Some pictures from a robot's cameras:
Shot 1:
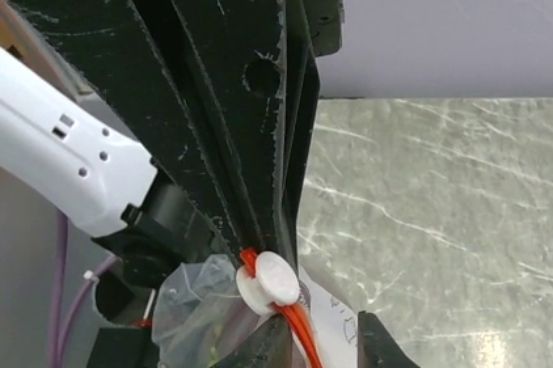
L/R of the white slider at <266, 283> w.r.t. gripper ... left
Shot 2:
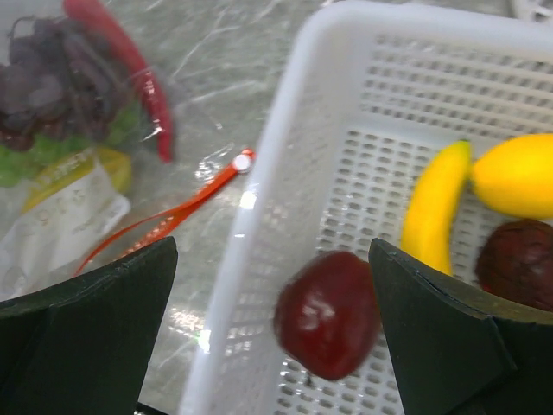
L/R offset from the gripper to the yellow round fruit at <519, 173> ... right: 17 cm
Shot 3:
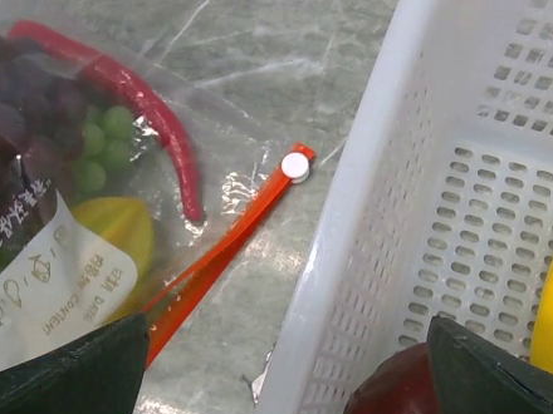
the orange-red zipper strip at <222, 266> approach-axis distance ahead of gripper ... 10 cm
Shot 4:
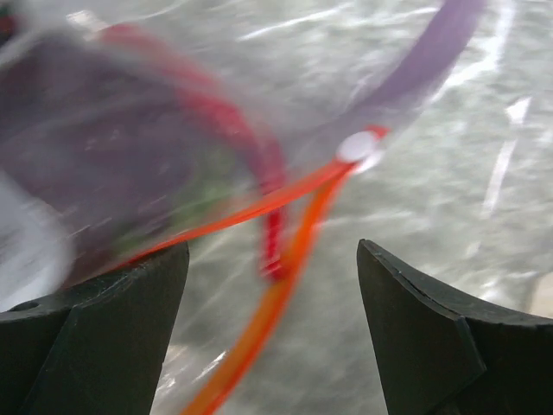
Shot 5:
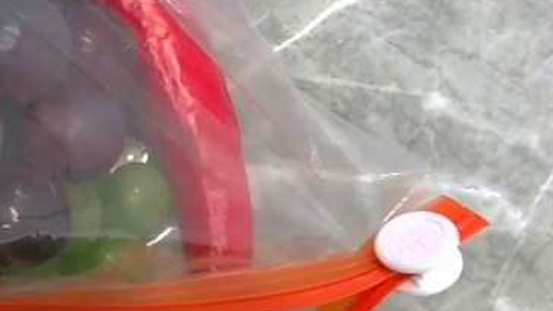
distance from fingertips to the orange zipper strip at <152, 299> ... 3 cm
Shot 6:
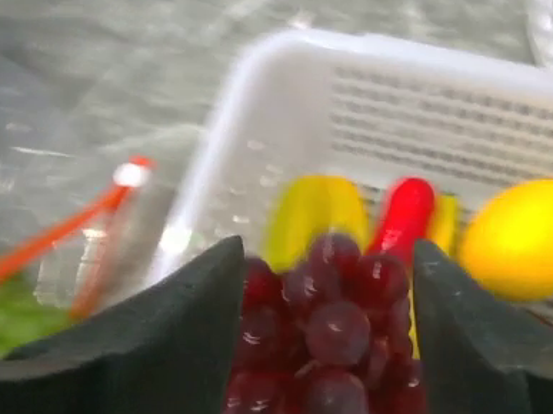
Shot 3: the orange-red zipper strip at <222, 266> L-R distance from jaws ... left: 4 cm
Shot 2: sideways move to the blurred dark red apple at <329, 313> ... right: 3 cm
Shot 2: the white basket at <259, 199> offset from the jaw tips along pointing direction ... 5 cm
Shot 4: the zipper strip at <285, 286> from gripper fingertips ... 6 cm
